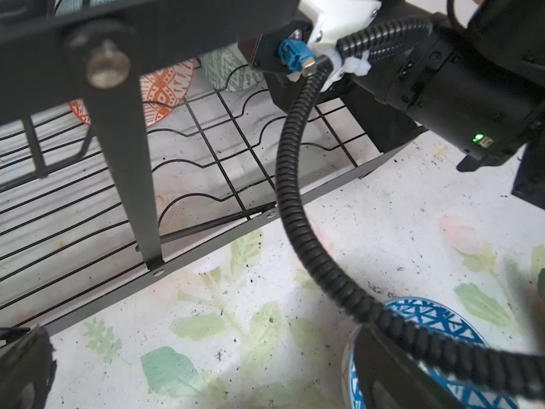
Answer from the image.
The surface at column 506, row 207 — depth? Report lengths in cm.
Roughly 40 cm from the viewpoint.
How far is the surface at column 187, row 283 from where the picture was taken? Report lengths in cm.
Depth: 27 cm.
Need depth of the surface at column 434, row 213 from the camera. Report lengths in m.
0.37 m.
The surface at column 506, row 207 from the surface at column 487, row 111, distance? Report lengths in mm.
It comes to 246 mm.
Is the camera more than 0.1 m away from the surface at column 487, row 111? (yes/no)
yes
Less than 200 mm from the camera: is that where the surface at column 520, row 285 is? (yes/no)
no
